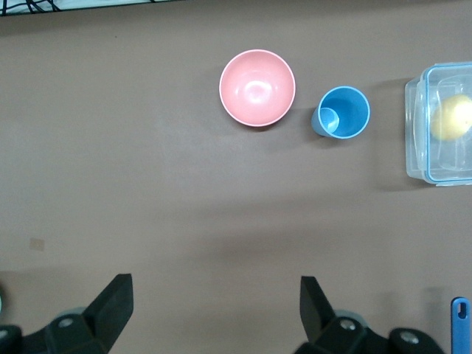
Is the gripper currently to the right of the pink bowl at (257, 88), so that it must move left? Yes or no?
No
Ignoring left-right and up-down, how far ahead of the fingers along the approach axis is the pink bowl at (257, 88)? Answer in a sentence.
Only counting the approach direction, the pink bowl at (257, 88) is forward of the fingertip plane by 40.6 cm.
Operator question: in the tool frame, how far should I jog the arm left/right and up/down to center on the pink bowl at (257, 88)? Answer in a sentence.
The sideways and vertical offset from the gripper's axis to the pink bowl at (257, 88) is 5.3 cm to the right and 18.6 cm up.
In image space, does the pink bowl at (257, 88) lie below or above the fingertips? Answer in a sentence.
In the shot, the pink bowl at (257, 88) is above the fingertips.
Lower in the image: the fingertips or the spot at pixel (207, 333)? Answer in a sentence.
The spot at pixel (207, 333) is lower in the image.
